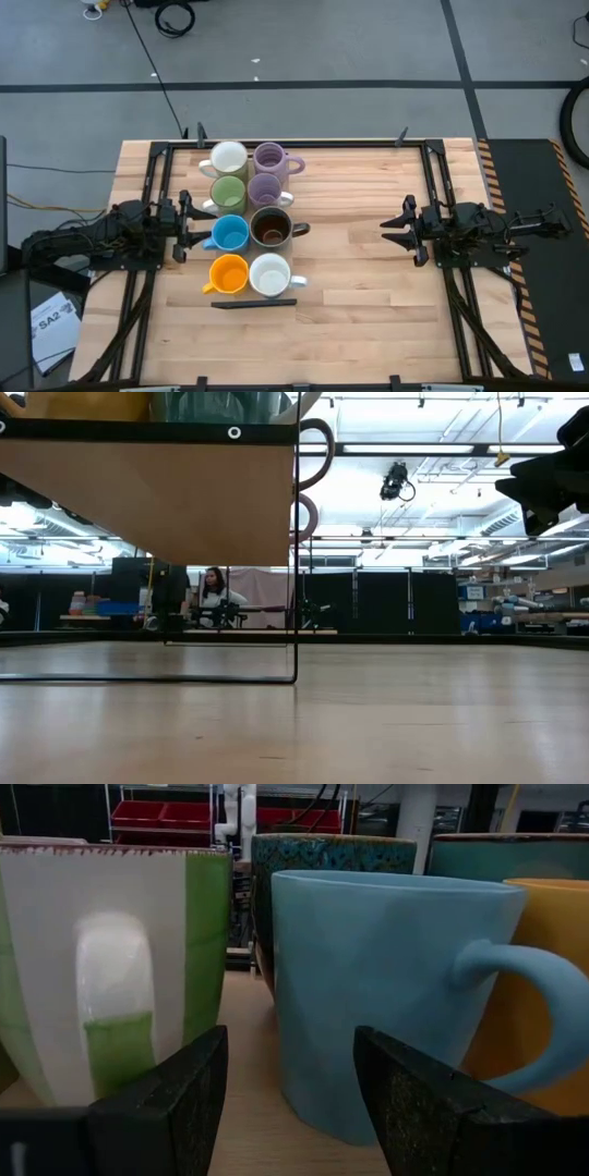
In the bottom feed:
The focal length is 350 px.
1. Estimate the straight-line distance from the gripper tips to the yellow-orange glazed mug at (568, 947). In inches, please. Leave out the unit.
4.0
